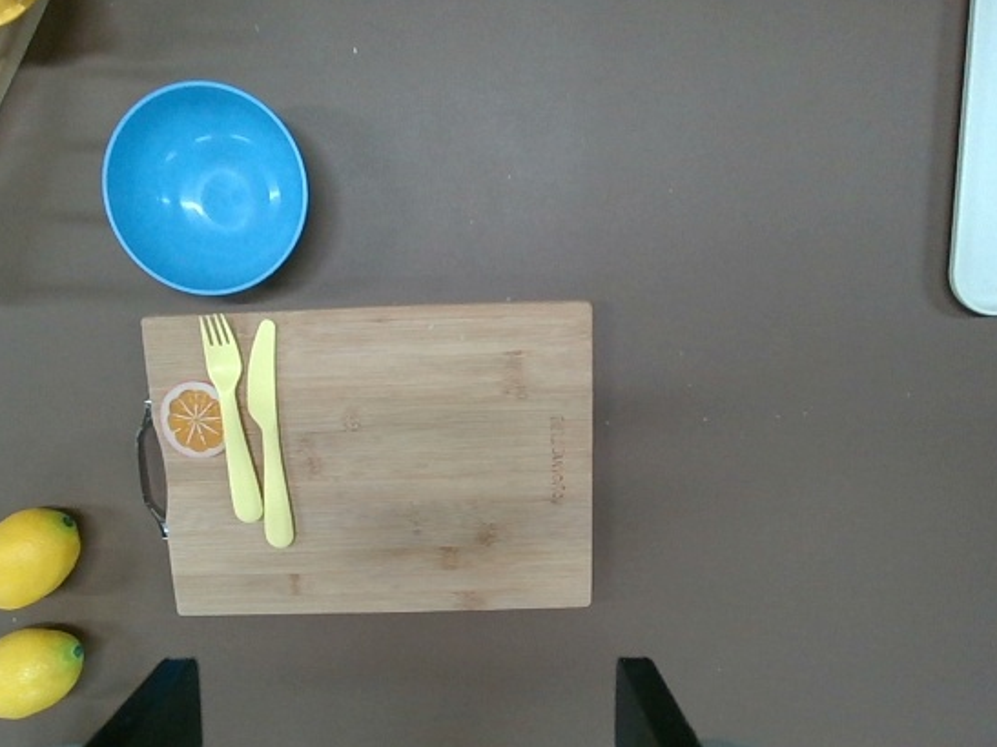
If claim one is that the bowl at column 203, row 181 is narrower than the orange at column 190, row 409 and claim two is that the bowl at column 203, row 181 is wider than the orange at column 190, row 409, which is accurate, claim one or claim two?
A) claim two
B) claim one
Answer: A
For a narrow frame that holds only half the photo, right or left, which half should go in so the orange at column 190, row 409 is included?
A) right
B) left
Answer: B
